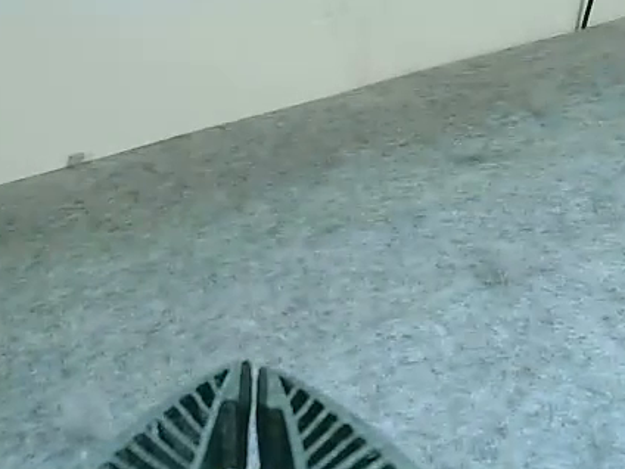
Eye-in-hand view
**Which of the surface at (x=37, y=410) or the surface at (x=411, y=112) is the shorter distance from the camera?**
the surface at (x=37, y=410)

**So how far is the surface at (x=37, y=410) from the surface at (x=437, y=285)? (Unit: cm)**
17.7 cm

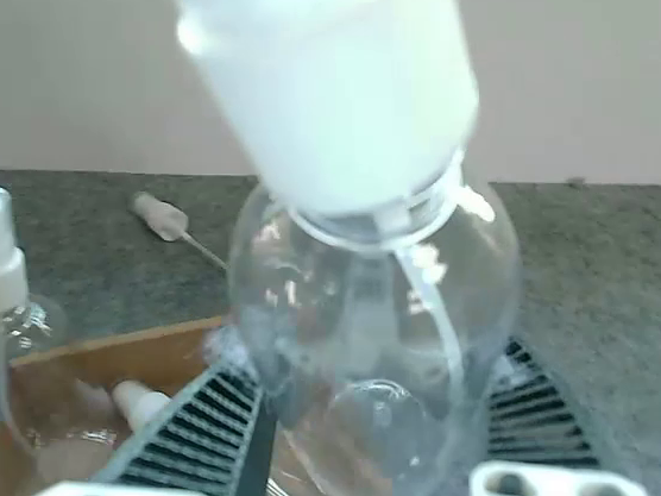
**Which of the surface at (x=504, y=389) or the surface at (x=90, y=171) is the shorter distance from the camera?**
the surface at (x=504, y=389)

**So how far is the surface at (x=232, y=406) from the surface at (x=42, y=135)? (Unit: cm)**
37.1 cm

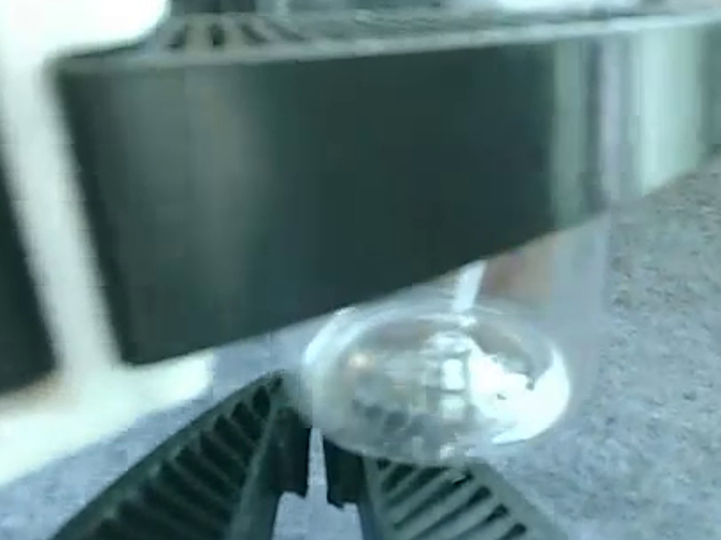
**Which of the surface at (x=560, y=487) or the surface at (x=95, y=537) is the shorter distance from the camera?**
the surface at (x=95, y=537)

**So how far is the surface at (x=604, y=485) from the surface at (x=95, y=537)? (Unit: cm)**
18.0 cm

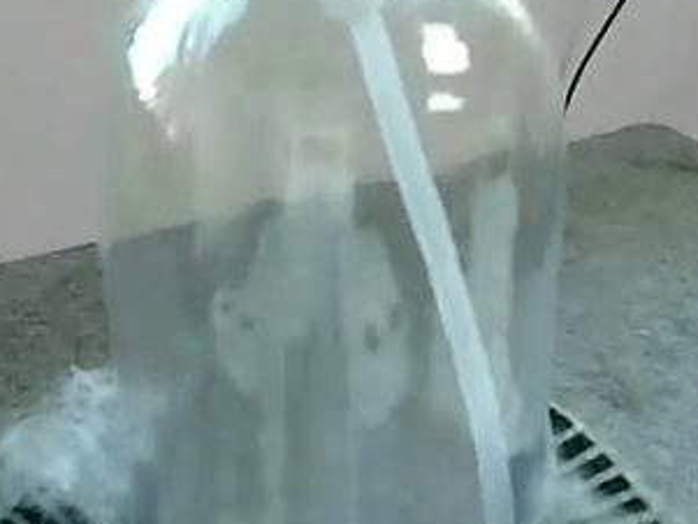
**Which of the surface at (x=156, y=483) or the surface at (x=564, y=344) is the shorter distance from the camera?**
the surface at (x=156, y=483)

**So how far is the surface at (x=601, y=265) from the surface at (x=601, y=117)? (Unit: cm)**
20.0 cm

